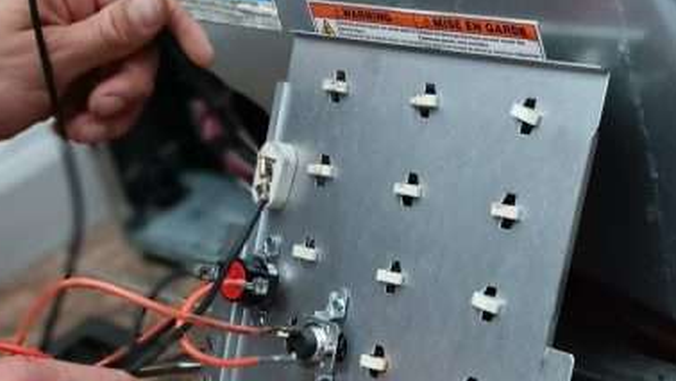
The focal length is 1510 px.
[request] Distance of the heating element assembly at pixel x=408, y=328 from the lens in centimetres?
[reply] 71.0
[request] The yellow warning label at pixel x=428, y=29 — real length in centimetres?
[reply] 11.2
